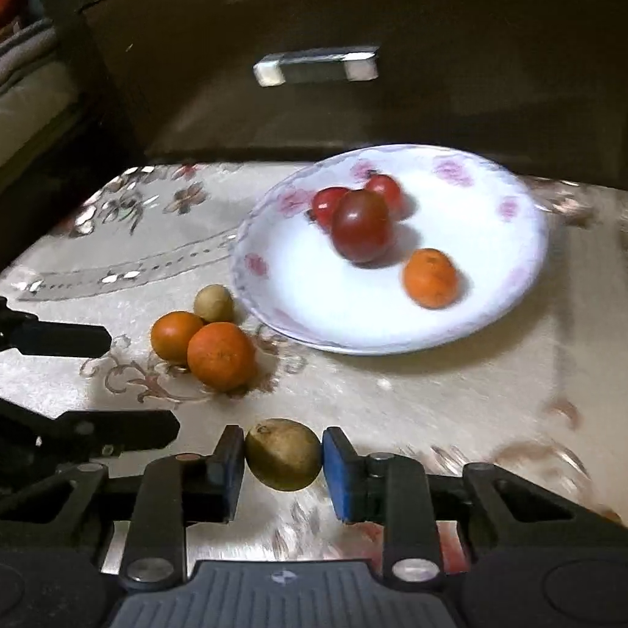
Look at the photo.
> Let's figure out how wide the small orange at (221, 353) is. I need it in cm. Roughly is fine. Tell me briefly.
About 4cm.
> Which would the camera see as farther away: the small orange at (221, 353) or the flowered white plate? Answer in a sentence.
My answer is the flowered white plate.
> What's the straight distance from the small orange at (221, 353) over to the flowered white plate at (475, 210)? I need it in cm. Roughly is fine. Tell me briefly.
Approximately 18cm.
